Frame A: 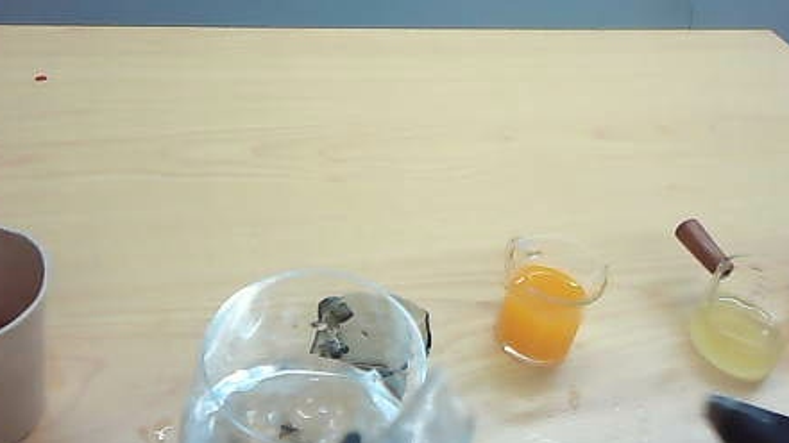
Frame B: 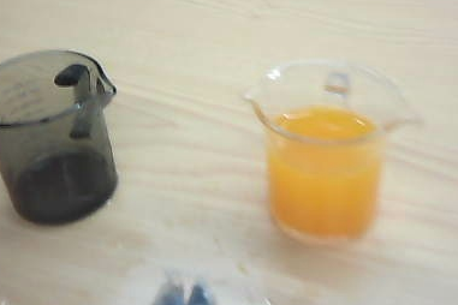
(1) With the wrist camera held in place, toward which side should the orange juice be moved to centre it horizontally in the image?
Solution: Left
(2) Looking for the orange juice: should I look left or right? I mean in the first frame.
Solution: Right
